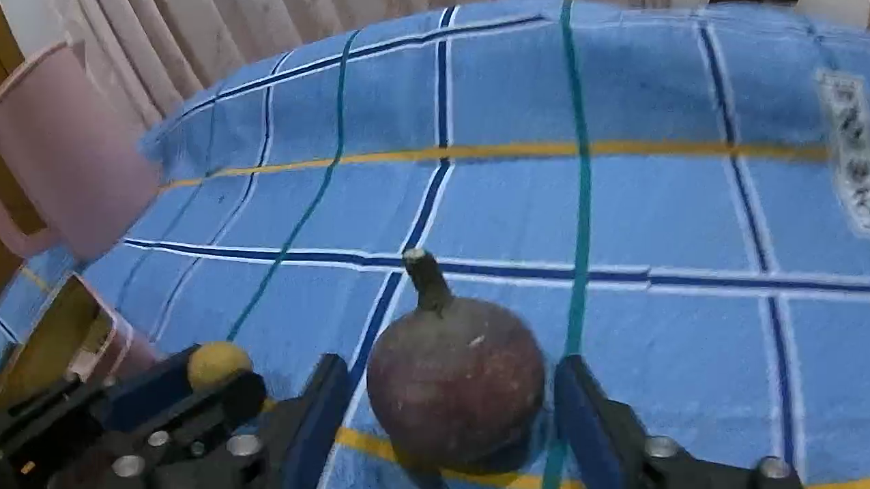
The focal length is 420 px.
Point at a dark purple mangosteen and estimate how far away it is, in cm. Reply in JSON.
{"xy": [455, 389], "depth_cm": 9.7}
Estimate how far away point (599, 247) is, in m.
0.160
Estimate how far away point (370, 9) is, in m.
1.003
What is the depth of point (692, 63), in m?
0.166
